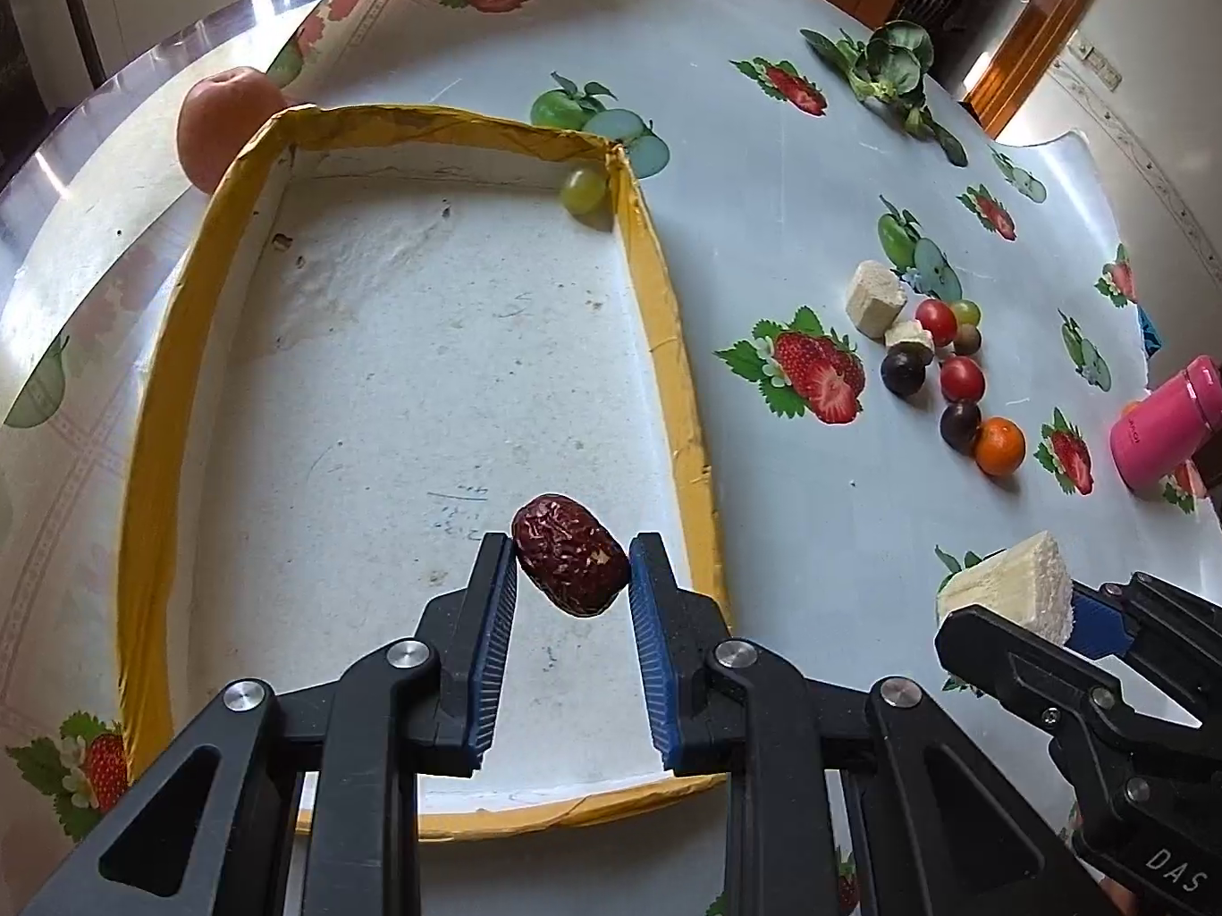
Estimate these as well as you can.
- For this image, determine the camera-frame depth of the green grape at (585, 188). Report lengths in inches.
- 11in
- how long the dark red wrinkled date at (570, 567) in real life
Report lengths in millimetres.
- 29mm
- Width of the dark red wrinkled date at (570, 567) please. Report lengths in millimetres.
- 20mm
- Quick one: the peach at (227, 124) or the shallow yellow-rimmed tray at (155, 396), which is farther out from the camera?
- the peach
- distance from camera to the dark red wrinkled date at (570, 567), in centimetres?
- 11cm
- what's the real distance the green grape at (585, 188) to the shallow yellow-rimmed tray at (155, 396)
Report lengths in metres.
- 0.22m
